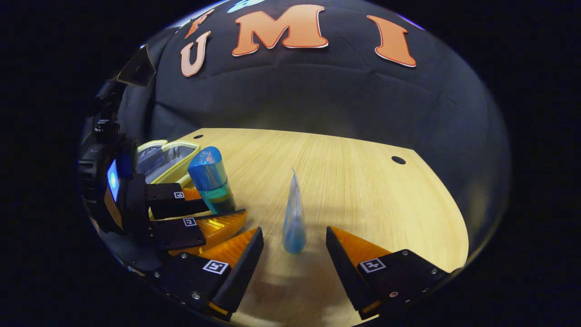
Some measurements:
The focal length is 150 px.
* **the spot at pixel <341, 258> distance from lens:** 9cm
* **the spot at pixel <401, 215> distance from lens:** 21cm
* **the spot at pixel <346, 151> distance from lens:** 44cm
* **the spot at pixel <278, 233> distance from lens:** 20cm
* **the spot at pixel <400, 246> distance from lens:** 16cm
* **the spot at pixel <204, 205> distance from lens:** 18cm
